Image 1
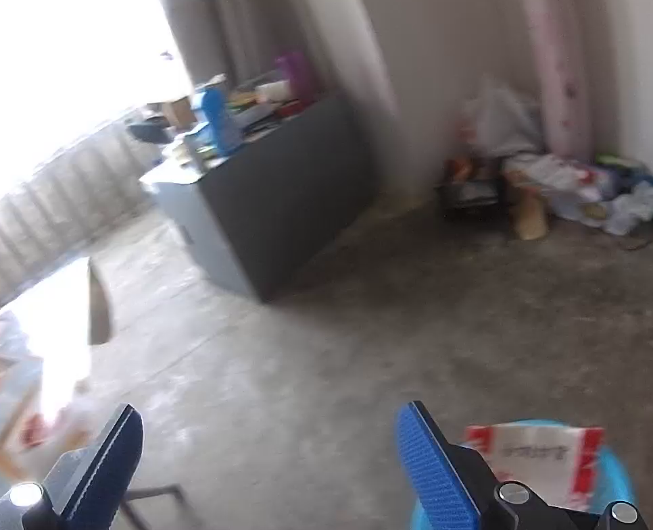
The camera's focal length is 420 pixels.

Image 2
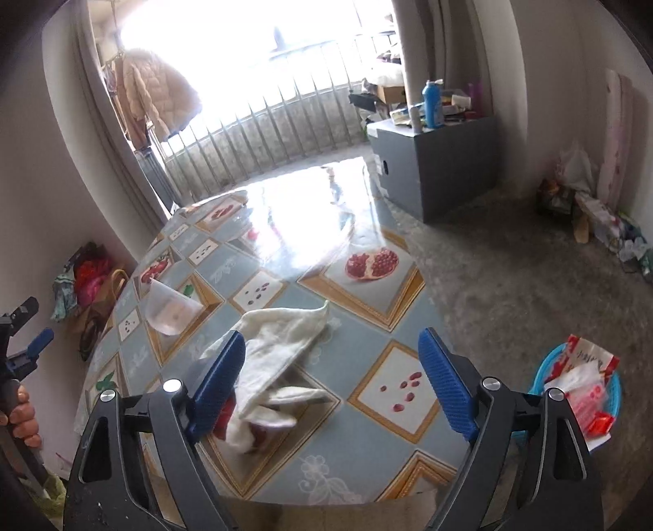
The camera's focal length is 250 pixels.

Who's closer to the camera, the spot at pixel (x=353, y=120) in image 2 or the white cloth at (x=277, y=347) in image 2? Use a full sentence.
Of the spot at pixel (x=353, y=120) in image 2 and the white cloth at (x=277, y=347) in image 2, the lower depth value goes to the white cloth at (x=277, y=347) in image 2.
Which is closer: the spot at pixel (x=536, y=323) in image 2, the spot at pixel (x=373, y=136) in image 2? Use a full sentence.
Depth-wise, of the spot at pixel (x=536, y=323) in image 2 and the spot at pixel (x=373, y=136) in image 2, the nearer is the spot at pixel (x=536, y=323) in image 2.
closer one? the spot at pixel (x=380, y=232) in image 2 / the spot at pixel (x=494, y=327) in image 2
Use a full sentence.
Depth-wise, of the spot at pixel (x=380, y=232) in image 2 and the spot at pixel (x=494, y=327) in image 2, the nearer is the spot at pixel (x=380, y=232) in image 2.
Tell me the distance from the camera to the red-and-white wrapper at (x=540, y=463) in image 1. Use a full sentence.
The estimated depth of the red-and-white wrapper at (x=540, y=463) in image 1 from the camera is 15.1 inches.
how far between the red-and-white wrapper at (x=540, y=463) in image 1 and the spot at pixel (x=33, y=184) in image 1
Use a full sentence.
distance from the red-and-white wrapper at (x=540, y=463) in image 1 to the spot at pixel (x=33, y=184) in image 1 is roughly 96.3 inches
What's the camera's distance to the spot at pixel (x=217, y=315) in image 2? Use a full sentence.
The picture puts the spot at pixel (x=217, y=315) in image 2 at a depth of 11.1 inches.
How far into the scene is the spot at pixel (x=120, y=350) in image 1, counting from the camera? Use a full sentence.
In camera coordinates, the spot at pixel (x=120, y=350) in image 1 has a depth of 44.8 inches.
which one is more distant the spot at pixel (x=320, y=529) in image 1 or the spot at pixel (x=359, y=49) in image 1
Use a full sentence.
Of the spot at pixel (x=320, y=529) in image 1 and the spot at pixel (x=359, y=49) in image 1, the one farther from the camera is the spot at pixel (x=359, y=49) in image 1.
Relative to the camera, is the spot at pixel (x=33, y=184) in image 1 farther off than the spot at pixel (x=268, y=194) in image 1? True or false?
True
